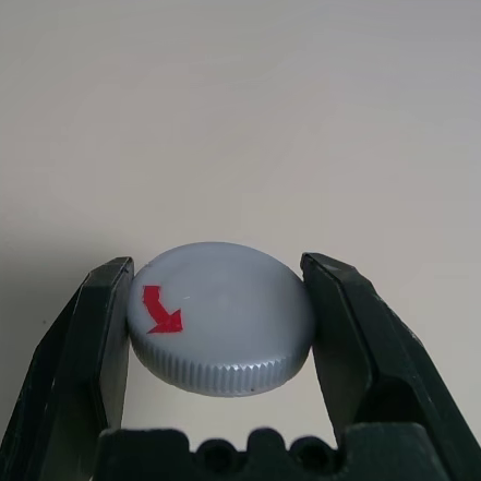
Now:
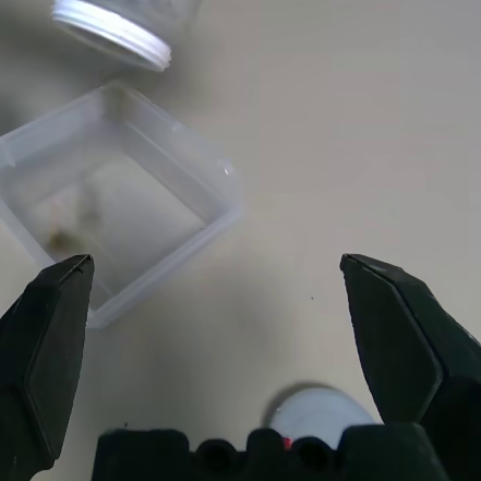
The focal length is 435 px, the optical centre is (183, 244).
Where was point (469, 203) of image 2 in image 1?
[182, 192]
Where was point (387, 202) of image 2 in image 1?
[109, 205]
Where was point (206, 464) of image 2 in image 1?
on the gripper
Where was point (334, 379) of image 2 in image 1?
hidden
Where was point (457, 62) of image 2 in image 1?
[166, 56]
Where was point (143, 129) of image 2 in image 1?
out of view
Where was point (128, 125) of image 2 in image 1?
out of view
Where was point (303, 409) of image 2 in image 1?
hidden
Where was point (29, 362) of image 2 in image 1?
on the gripper
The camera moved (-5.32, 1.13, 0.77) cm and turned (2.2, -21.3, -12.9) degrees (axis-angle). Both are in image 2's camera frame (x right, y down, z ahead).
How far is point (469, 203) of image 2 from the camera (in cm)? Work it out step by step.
Match in image 1: (182, 192)
Lens distortion: small
Without the rotation = (182, 192) rotated by (-2.2, 21.3, 12.9) degrees = (361, 226)
Parallax in x = 361 − 469 = -108 px
Pixels from centre = 361 − 183 = 178 px
Depth = (focal length × move right − pixels from centre × move ahead) / parallax = (435 × (-5.32) − 178 × 0.77) / (-108) = (-2314.2 − 137.06) / (-108) = -2451.26 / (-108) = 22.7 cm
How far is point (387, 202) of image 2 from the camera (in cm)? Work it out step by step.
Match in image 1: (109, 205)
Lens distortion: small
Without the rotation = (109, 205) rotated by (-2.2, 21.3, 12.9) degrees = (280, 224)
Parallax in x = 280 − 387 = -107 px
Pixels from centre = 280 − 183 = 97 px
Depth = (focal length × move right − pixels from centre × move ahead) / parallax = (435 × (-5.32) − 97 × 0.77) / (-107) = (-2314.2 − 74.69) / (-107) = -2388.89 / (-107) = 22.3 cm
